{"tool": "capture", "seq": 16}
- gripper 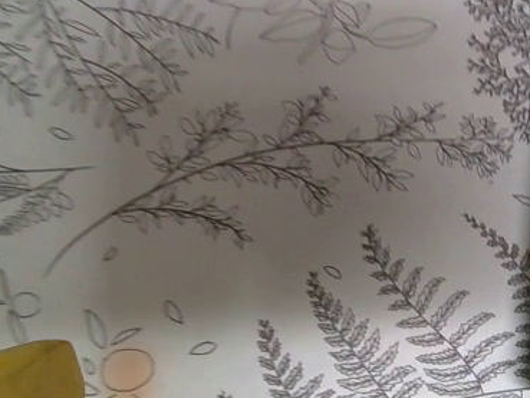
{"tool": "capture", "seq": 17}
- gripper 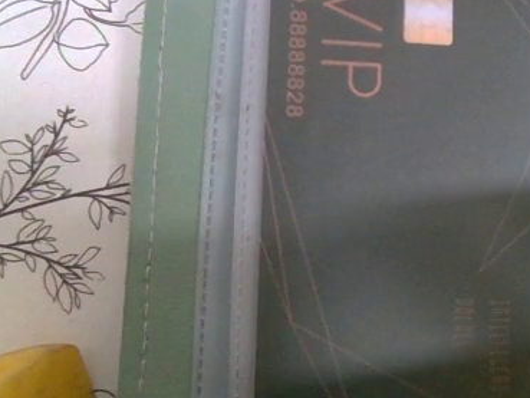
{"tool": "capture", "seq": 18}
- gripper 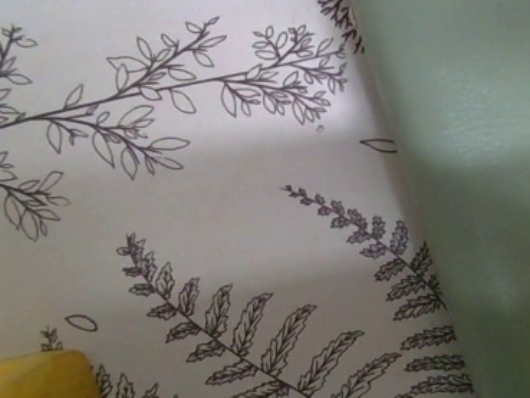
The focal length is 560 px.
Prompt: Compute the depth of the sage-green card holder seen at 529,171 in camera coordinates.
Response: about 88 millimetres

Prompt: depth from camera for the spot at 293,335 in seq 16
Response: about 153 millimetres

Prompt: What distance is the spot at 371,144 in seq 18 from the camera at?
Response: about 100 millimetres

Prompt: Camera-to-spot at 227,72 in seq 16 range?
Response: about 154 millimetres

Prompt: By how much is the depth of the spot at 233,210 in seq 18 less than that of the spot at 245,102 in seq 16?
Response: 54 millimetres

